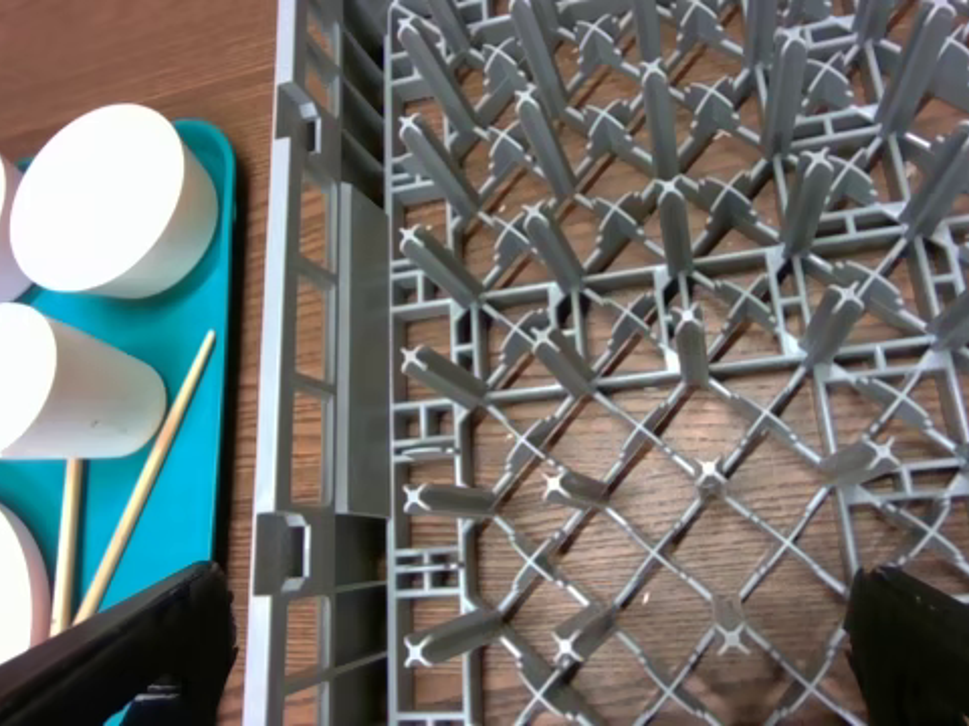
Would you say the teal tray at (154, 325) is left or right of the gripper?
Left.
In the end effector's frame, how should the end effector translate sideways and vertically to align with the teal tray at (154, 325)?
Left by 24.1 centimeters, then down by 7.7 centimeters.
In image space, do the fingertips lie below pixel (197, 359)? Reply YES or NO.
YES.
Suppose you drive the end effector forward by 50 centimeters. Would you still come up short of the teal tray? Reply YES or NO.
NO.
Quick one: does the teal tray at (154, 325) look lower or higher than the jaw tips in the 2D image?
Higher.
